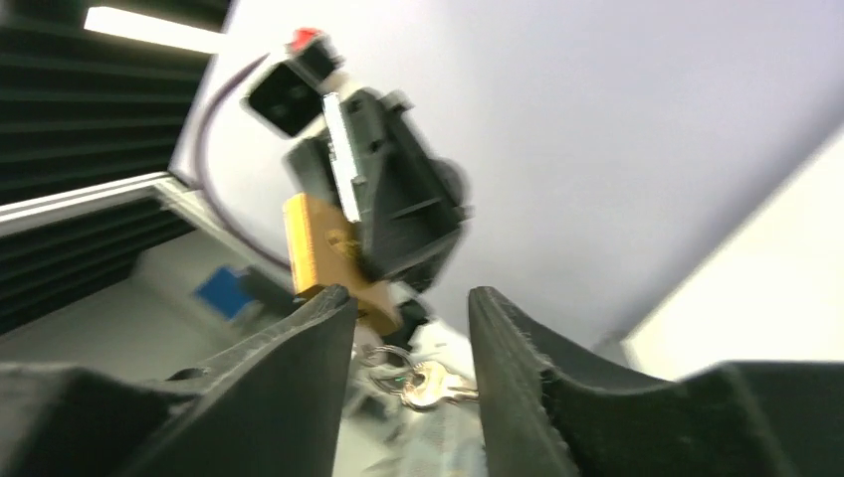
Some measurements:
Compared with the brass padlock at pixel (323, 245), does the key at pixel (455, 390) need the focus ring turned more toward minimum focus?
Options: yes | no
no
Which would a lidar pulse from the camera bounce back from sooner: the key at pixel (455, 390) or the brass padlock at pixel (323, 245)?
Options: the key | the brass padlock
the brass padlock
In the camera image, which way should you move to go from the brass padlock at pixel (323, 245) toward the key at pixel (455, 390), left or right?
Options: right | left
right
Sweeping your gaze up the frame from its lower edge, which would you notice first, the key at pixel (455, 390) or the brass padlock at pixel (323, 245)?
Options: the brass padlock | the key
the key
